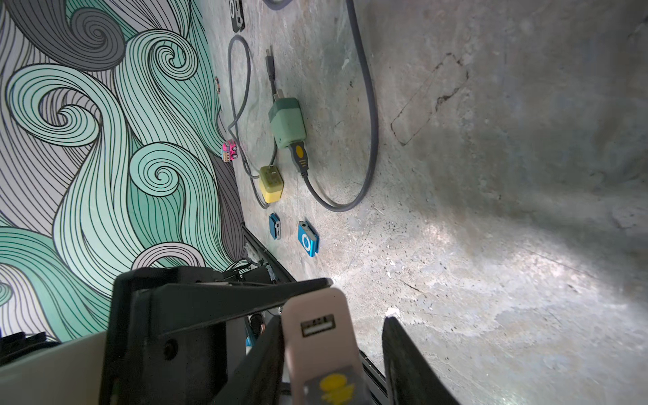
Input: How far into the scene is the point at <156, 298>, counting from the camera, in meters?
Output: About 0.103 m.
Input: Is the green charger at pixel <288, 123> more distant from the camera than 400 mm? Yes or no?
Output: No
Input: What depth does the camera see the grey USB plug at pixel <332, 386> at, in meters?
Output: Maybe 0.077 m.
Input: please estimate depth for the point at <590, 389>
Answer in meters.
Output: Looks like 0.103 m.
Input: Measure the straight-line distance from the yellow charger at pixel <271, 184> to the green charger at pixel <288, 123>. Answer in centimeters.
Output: approx 12.2 cm
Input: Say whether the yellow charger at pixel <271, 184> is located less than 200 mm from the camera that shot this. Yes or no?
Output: No
